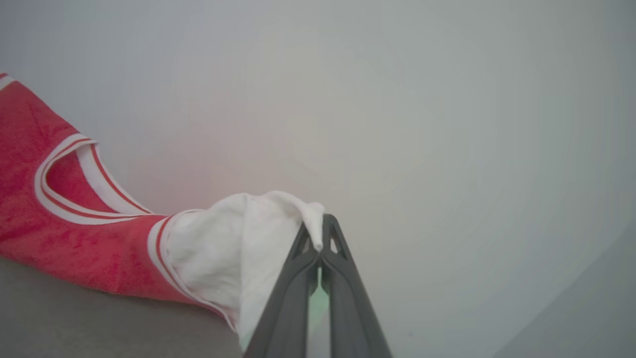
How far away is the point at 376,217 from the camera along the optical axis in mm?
275

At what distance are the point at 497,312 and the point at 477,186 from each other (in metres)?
0.15

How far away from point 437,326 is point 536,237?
0.15 meters

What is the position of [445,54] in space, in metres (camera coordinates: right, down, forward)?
(0.113, -0.109, 0.213)

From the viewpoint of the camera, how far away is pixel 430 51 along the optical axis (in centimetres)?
21.5

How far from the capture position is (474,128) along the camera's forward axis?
22.3 centimetres

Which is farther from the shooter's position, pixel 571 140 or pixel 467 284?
pixel 467 284

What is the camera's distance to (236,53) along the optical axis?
0.856 ft

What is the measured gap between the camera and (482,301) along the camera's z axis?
27.1 centimetres

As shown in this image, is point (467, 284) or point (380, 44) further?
point (467, 284)

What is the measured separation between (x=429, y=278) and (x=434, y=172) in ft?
0.41

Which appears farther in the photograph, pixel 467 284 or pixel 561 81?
pixel 467 284

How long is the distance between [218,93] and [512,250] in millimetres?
357

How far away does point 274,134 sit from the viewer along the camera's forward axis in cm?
27.8

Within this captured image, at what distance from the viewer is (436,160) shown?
0.789ft

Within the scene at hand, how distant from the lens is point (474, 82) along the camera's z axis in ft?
0.70

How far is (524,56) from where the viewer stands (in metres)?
0.20

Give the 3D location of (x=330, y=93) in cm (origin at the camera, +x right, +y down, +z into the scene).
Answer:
(1.4, -8.5, 24.8)

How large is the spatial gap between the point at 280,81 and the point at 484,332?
1.200 feet

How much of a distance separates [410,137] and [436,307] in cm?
20.4

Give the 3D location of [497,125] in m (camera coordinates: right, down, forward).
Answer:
(0.161, -0.048, 0.218)
